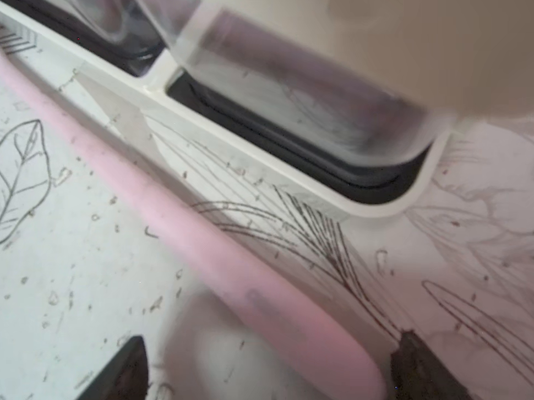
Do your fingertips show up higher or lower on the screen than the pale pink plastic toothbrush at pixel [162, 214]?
lower
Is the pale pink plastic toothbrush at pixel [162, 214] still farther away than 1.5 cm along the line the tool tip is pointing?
yes
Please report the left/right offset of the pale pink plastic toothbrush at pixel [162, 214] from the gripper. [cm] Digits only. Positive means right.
-3.4
